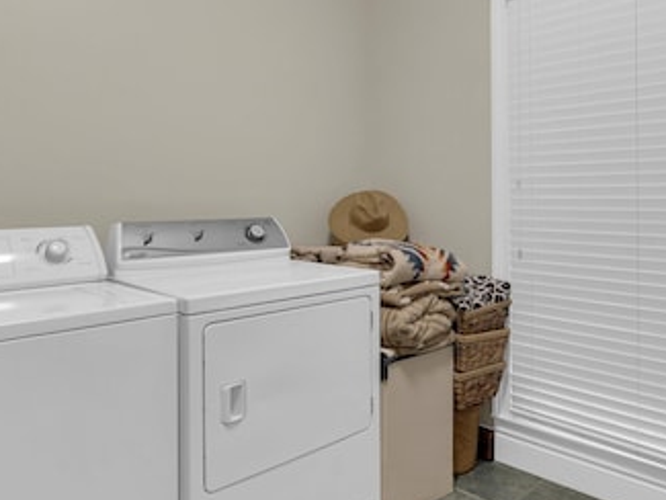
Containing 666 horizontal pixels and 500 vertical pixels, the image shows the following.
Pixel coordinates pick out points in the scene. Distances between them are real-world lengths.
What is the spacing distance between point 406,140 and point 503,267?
2.68 ft

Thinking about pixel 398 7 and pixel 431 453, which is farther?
pixel 398 7

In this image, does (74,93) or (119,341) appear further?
(74,93)

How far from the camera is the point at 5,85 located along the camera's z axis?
6.92ft

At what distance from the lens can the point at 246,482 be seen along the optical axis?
1763mm

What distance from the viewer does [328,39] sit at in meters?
2.85

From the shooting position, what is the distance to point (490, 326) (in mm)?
2292

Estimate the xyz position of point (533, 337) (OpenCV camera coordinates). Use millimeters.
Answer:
(831, 358, 2299)

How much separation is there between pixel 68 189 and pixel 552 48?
1850 mm

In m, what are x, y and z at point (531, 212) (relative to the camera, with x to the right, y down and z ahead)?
(0.81, -0.15, 2.25)

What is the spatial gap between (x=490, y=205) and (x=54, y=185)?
5.33ft

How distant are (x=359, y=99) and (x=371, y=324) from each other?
1421mm

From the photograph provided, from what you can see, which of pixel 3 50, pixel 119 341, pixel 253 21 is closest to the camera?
pixel 119 341

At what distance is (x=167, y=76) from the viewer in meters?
2.42

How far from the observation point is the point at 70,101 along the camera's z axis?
223 cm

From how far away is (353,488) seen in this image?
78.8 inches

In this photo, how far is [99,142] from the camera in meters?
2.30

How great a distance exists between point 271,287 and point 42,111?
1069mm

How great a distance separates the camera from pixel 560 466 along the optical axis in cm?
220

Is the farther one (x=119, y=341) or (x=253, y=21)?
(x=253, y=21)

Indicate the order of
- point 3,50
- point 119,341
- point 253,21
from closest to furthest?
1. point 119,341
2. point 3,50
3. point 253,21

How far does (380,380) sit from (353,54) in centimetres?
171

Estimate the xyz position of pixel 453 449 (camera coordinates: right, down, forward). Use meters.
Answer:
(0.50, 0.80, 2.33)
